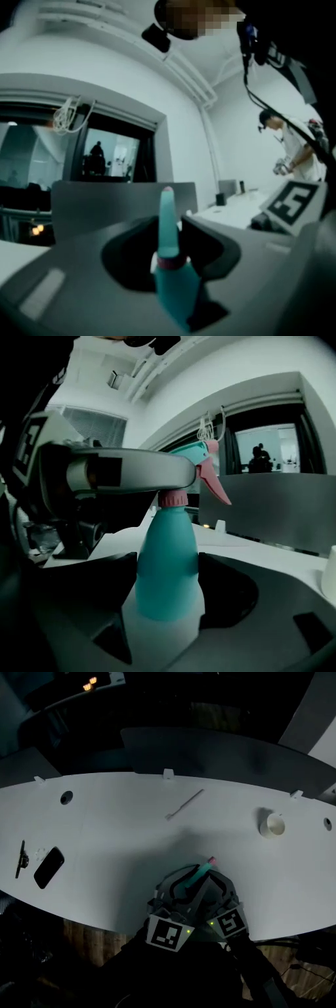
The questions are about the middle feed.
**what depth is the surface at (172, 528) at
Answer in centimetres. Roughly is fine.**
Around 8cm

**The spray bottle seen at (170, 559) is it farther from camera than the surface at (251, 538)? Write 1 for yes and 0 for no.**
0

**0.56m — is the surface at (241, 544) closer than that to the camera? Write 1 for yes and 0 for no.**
1

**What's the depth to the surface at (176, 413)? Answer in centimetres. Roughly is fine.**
Around 82cm

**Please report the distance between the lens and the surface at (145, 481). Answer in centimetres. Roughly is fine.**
Around 6cm

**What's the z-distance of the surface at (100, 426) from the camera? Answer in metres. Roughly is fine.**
Around 1.18m

